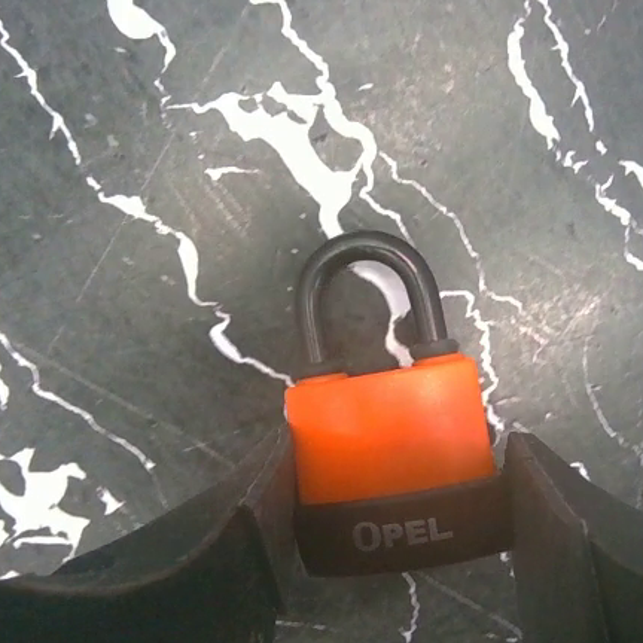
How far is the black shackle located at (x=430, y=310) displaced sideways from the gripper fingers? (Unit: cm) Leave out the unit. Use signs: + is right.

1.1

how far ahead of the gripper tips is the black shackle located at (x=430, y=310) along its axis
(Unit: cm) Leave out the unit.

2.0

